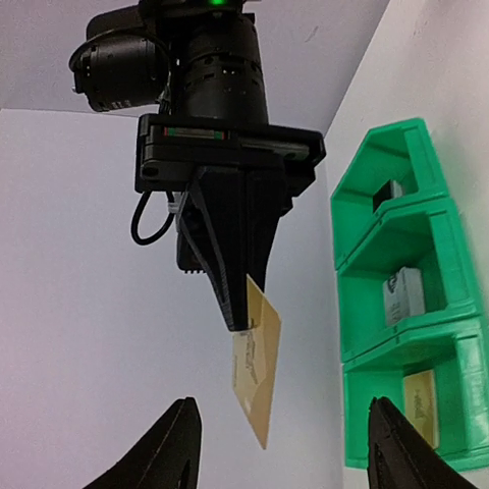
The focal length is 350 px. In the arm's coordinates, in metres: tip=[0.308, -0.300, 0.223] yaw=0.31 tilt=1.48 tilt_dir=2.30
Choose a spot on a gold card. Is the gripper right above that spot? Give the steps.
Gold card: pixel (421, 406)
Going straight down, the gripper lands: right of the picture
Gap right in the picture ≈ -0.221 m
Gap up in the picture ≈ 0.051 m
Picture right, in the arm's axes = (cos(yaw), sin(yaw)) = (cos(0.31), sin(0.31)) = (0.952, 0.305)
Picture up, in the arm's axes = (-sin(yaw), cos(yaw)) = (-0.305, 0.952)
Move = gap right × picture right + gap up × picture up = -0.221 × (0.952, 0.305) + 0.051 × (-0.305, 0.952) = (-0.226, -0.019) m
Goal = tip + move = (0.308, -0.300) + (-0.226, -0.019) = (0.082, -0.319) m
Distance to move = √((-0.226)² + (-0.019)²) = 0.227 m
Lined up (within 0.02 m)? 0.227 ≥ 0.02, so no
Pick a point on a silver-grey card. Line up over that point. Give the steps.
Silver-grey card: pixel (404, 294)
Going straight down, the gripper lands: right of the picture
Gap right in the picture ≈ -0.185 m
Gap up in the picture ≈ 0.172 m
Picture right, in the arm's axes = (cos(yaw), sin(yaw)) = (cos(0.31), sin(0.31)) = (0.952, 0.305)
Picture up, in the arm's axes = (-sin(yaw), cos(yaw)) = (-0.305, 0.952)
Move = gap right × picture right + gap up × picture up = -0.185 × (0.952, 0.305) + 0.172 × (-0.305, 0.952) = (-0.229, 0.107) m
Goal = tip + move = (0.308, -0.300) + (-0.229, 0.107) = (0.079, -0.193) m
Distance to move = √((-0.229)² + 0.107²) = 0.253 m
Lined up before the move (within 0.02 m)? 0.253 ≥ 0.02, so no
